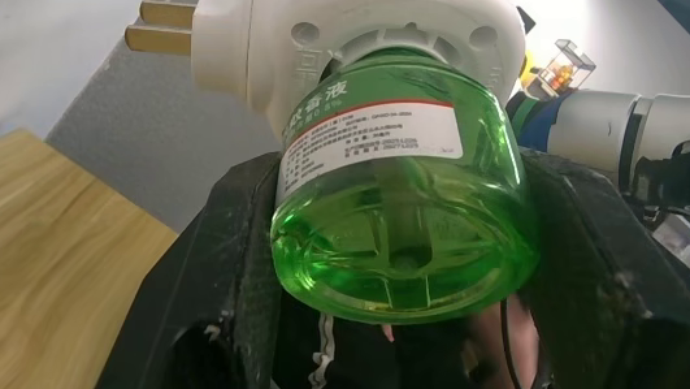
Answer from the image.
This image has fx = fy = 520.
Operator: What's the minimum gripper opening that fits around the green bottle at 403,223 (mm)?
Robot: My estimate is 38mm.
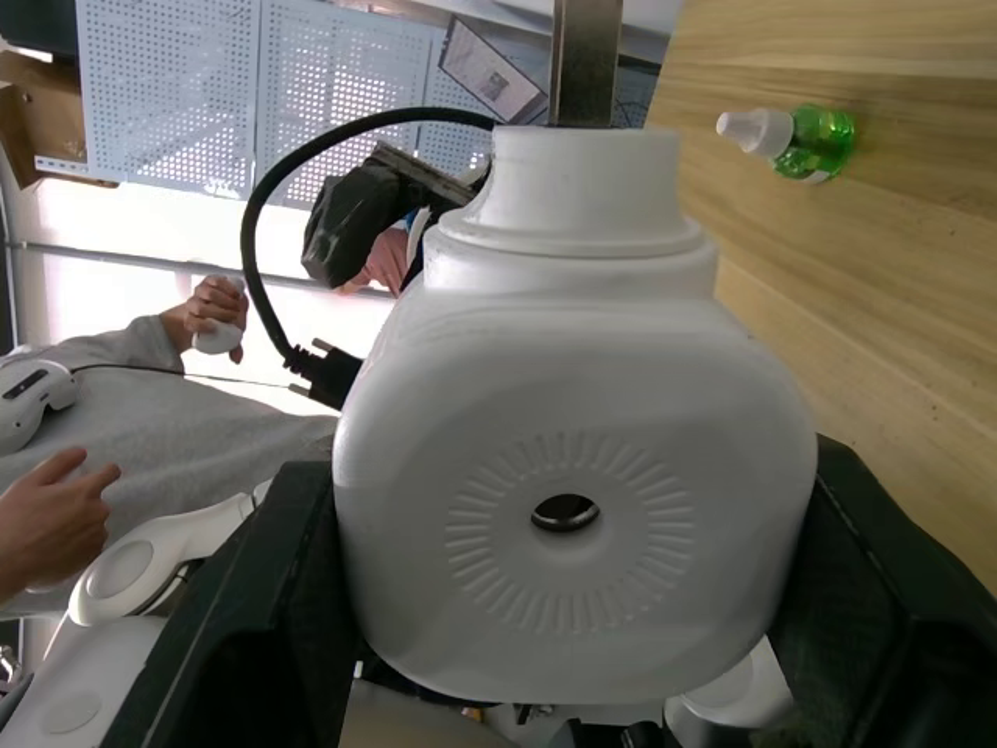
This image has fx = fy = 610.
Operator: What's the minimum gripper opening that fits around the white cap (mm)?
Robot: My estimate is 25mm.
